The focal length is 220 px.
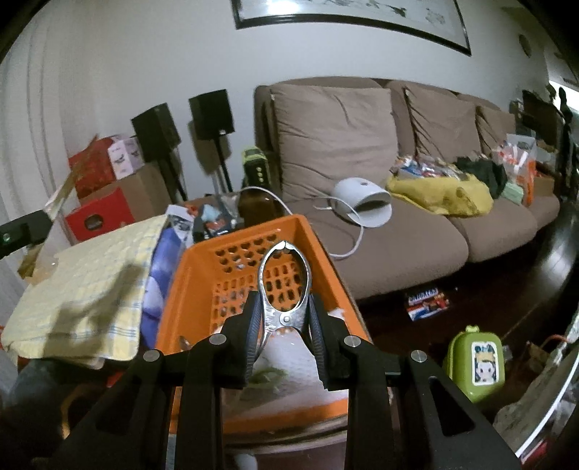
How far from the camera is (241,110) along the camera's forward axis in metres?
0.99

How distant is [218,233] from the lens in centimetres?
67.8

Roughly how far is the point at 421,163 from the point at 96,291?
1031 millimetres

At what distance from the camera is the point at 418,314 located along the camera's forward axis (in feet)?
2.42

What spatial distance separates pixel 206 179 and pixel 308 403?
121.5cm

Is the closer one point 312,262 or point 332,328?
point 332,328

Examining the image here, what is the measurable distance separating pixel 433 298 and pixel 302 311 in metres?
0.94

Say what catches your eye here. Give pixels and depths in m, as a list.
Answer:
- sofa (398, 246): 0.540 m
- metal nutcracker (284, 289): 0.366 m

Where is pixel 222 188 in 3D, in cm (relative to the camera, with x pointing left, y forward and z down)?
(34.7, 120.8, -29.2)

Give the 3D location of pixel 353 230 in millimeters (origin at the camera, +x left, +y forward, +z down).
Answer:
(-195, 605, -25)

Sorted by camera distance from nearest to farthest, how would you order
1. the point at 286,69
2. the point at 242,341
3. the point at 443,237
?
the point at 242,341
the point at 443,237
the point at 286,69

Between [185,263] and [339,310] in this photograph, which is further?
[185,263]

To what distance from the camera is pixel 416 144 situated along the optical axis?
34.11 inches

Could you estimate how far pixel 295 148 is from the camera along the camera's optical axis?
0.79m

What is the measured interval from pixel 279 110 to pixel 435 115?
0.78 meters

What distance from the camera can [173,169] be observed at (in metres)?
0.91

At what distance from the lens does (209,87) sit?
895 millimetres

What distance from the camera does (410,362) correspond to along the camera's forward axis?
62 millimetres
